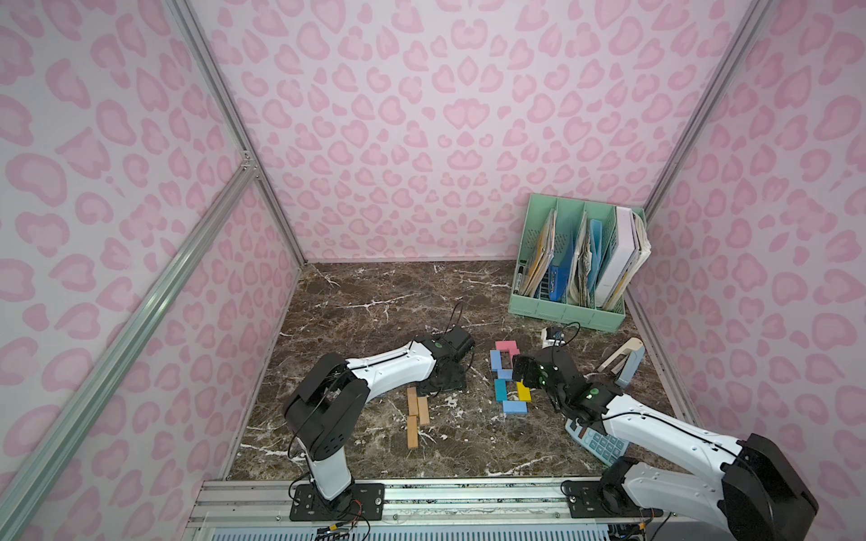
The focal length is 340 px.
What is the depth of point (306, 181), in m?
1.031
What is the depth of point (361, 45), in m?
0.781
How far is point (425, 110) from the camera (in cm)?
89.0
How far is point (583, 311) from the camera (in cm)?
101.0
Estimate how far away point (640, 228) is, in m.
0.949
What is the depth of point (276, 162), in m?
0.982
